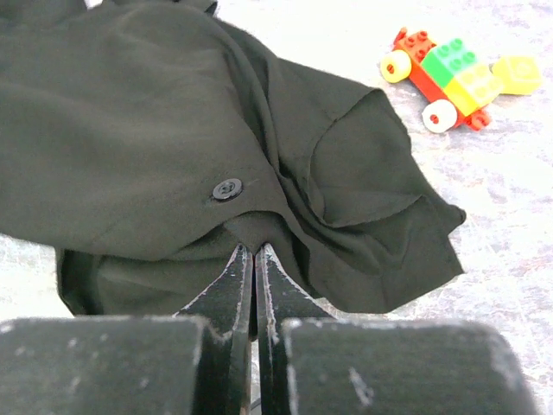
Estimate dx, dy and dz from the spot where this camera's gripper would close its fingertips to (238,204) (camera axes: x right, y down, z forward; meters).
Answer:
(-0.014, -0.019, 0.077)

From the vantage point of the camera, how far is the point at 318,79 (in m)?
0.317

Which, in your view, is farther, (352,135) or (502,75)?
(502,75)

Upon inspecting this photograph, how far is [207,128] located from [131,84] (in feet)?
0.264

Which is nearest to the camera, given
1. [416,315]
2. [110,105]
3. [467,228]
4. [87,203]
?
[87,203]

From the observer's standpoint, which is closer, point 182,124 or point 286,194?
point 182,124

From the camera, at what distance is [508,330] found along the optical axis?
0.965 feet

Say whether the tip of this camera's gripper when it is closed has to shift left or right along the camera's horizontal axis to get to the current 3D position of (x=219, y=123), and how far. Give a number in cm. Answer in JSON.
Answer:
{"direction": "left", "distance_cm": 2.8}

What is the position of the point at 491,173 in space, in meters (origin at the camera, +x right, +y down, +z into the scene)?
(0.194, -0.031, 0.346)

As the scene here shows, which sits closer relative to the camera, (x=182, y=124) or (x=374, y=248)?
(x=182, y=124)

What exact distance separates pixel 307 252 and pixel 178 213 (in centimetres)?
8.8

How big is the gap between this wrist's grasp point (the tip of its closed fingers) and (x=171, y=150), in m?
0.113

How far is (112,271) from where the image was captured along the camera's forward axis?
0.236m

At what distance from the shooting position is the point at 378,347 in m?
0.033

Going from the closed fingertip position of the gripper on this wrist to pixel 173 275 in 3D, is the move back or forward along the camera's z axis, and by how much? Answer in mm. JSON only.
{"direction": "forward", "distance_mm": 87}

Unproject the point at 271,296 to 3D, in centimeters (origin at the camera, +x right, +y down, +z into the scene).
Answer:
(-0.1, 2.2, 9.2)

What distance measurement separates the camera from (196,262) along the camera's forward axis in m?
0.237

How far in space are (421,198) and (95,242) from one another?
23.2 centimetres

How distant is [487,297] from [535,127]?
0.608 feet

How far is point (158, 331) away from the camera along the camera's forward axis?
0.033 m

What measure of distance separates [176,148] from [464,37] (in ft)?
1.136

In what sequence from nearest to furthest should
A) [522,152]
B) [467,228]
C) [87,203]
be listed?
[87,203], [467,228], [522,152]

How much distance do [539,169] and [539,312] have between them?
13.4 centimetres

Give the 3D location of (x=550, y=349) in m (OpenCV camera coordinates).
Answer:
(0.209, 0.109, 0.293)

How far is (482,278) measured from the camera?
0.307 metres

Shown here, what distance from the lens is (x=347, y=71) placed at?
368mm

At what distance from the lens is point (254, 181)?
23.1 centimetres
